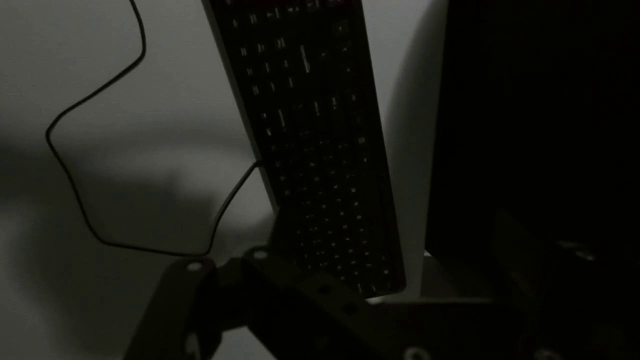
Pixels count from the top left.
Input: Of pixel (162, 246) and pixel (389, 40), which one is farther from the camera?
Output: Depth comparison of pixel (389, 40) and pixel (162, 246): the farther is pixel (162, 246).
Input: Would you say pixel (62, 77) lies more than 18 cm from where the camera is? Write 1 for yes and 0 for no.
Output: 1
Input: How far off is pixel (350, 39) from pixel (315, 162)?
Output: Between pixel (315, 162) and pixel (350, 39), the distance is 13.3 cm.
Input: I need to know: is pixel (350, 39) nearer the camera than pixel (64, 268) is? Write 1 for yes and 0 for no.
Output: 1
